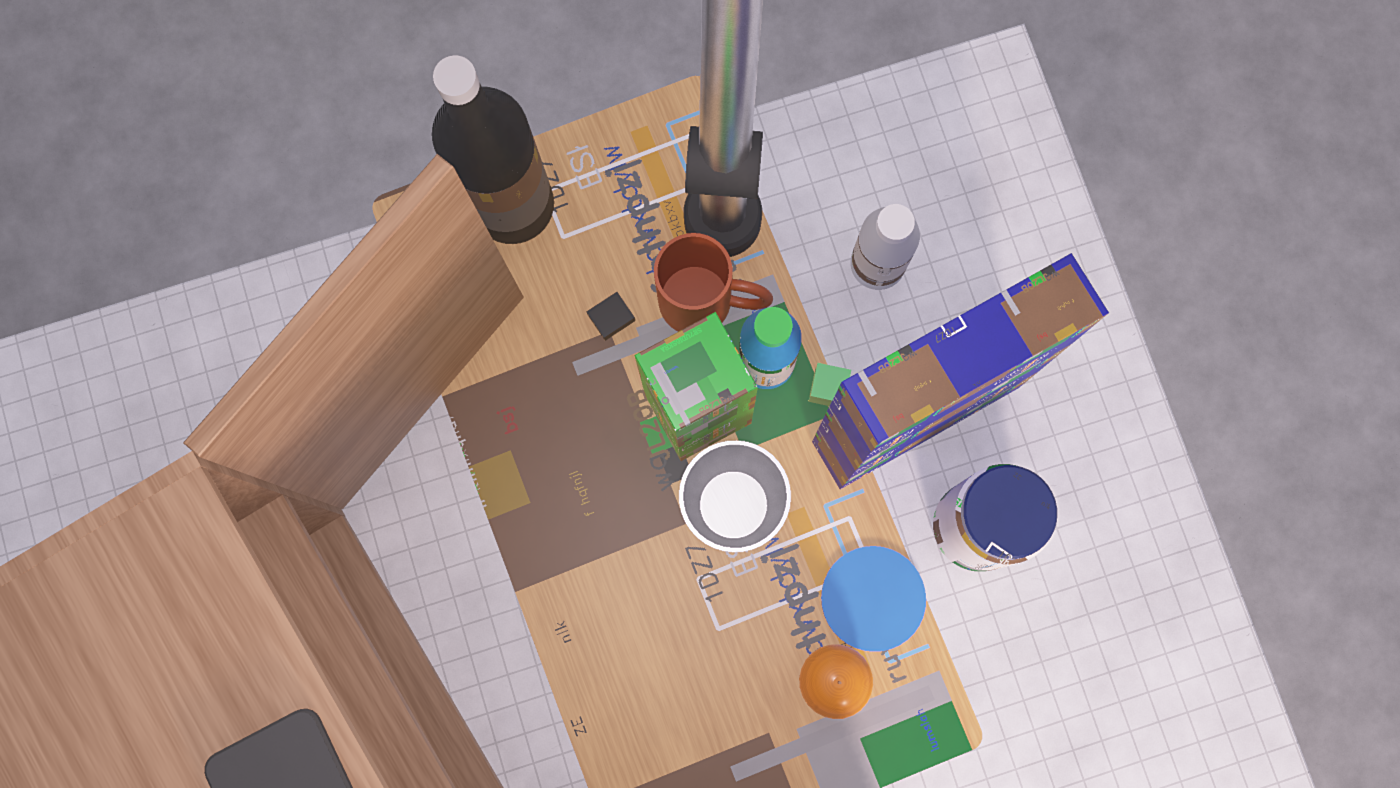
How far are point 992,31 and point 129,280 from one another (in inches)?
48.21

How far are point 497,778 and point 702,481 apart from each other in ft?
1.000

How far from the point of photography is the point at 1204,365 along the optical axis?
192.0 cm

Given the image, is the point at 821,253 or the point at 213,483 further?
the point at 821,253

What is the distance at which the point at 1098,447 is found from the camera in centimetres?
127.3

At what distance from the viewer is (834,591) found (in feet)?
4.098

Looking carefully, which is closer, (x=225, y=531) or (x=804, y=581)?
(x=225, y=531)

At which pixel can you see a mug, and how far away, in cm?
[700, 281], 129.7 cm

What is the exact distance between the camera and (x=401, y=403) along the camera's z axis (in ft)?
3.937

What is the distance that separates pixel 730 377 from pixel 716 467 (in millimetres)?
164

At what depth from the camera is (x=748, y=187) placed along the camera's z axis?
113.2 centimetres

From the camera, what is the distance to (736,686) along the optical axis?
1240mm

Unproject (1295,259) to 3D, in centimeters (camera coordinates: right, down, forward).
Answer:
(79.9, -18.0, 194.4)

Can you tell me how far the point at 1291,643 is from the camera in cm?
185.8

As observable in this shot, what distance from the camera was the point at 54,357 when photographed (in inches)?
50.96

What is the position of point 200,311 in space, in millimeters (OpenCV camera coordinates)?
(-448, -74, 1301)

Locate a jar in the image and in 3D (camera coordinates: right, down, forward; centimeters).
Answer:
(995, 518), at (22.8, 9.6, 112.0)

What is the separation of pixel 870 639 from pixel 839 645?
0.043m

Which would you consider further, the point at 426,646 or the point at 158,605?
the point at 426,646
